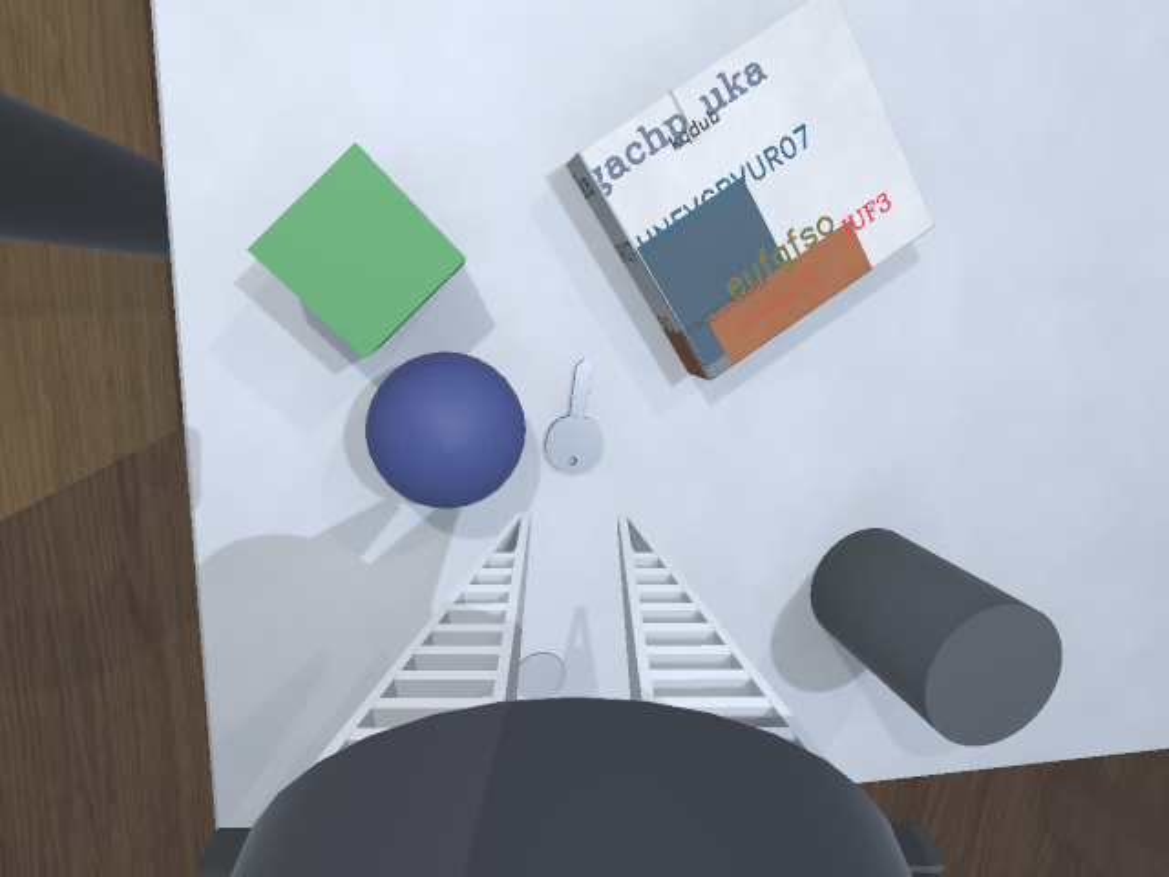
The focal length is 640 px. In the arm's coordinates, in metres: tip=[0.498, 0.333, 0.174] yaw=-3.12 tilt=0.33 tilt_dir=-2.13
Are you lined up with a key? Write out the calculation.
Key: at (576, 430)
Where the gripper would land: (523, 425)
Gap right in the picture ≈ 0.022 m
Gap up in the picture ≈ -0.002 m
Picture right, in the arm's axes = (cos(yaw), sin(yaw)) = (cos(-3.12), sin(-3.12)) = (-1.000, -0.022)
Picture up, in the arm's axes = (-sin(yaw), cos(yaw)) = (0.022, -1.000)
Move = gap right · picture right + gap up · picture up = 0.022 · (-1.000, -0.022) + (-0.002) · (0.022, -1.000) = (-0.022, 0.002) m
Target = tip + move = (0.498, 0.333) + (-0.022, 0.002) = (0.476, 0.335) m
Distance to move = √((-0.022)² + 0.002²) = 0.022 m
Lined up (within 0.02 m)? 0.022 ≥ 0.02, so no
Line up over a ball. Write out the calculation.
Ball: at (444, 430)
Where the gripper would land: (523, 425)
Gap right in the picture ≈ -0.031 m
Gap up in the picture ≈ 0.011 m
Picture right, in the arm's axes = (cos(yaw), sin(yaw)) = (cos(-3.12), sin(-3.12)) = (-1.000, -0.022)
Picture up, in the arm's axes = (-sin(yaw), cos(yaw)) = (0.022, -1.000)
Move = gap right · picture right + gap up · picture up = -0.031 · (-1.000, -0.022) + 0.011 · (0.022, -1.000) = (0.031, -0.010) m
Target = tip + move = (0.498, 0.333) + (0.031, -0.010) = (0.529, 0.323) m
Distance to move = √(0.031² + (-0.010)²) = 0.033 m
Lined up before the move (within 0.02 m)? 0.033 ≥ 0.02, so no
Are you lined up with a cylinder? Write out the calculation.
Cylinder: at (937, 636)
Where the gripper would land: (523, 425)
Gap right in the picture ≈ 0.147 m
Gap up in the picture ≈ -0.069 m
Picture right, in the arm's axes = (cos(yaw), sin(yaw)) = (cos(-3.12), sin(-3.12)) = (-1.000, -0.022)
Picture up, in the arm's axes = (-sin(yaw), cos(yaw)) = (0.022, -1.000)
Move = gap right · picture right + gap up · picture up = 0.147 · (-1.000, -0.022) + (-0.069) · (0.022, -1.000) = (-0.149, 0.066) m
Target = tip + move = (0.498, 0.333) + (-0.149, 0.066) = (0.349, 0.399) m
Distance to move = √((-0.149)² + 0.066²) = 0.163 m
Lined up (within 0.02 m)? 0.163 ≥ 0.02, so no
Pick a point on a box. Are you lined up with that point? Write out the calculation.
Box: at (755, 189)
Where the gripper would land: (523, 425)
Gap right in the picture ≈ 0.085 m
Gap up in the picture ≈ 0.092 m
Picture right, in the arm's axes = (cos(yaw), sin(yaw)) = (cos(-3.12), sin(-3.12)) = (-1.000, -0.022)
Picture up, in the arm's axes = (-sin(yaw), cos(yaw)) = (0.022, -1.000)
Move = gap right · picture right + gap up · picture up = 0.085 · (-1.000, -0.022) + 0.092 · (0.022, -1.000) = (-0.083, -0.094) m
Target = tip + move = (0.498, 0.333) + (-0.083, -0.094) = (0.415, 0.239) m
Distance to move = √((-0.083)² + (-0.094)²) = 0.125 m
Lined up (within 0.02 m)? 0.125 ≥ 0.02, so no
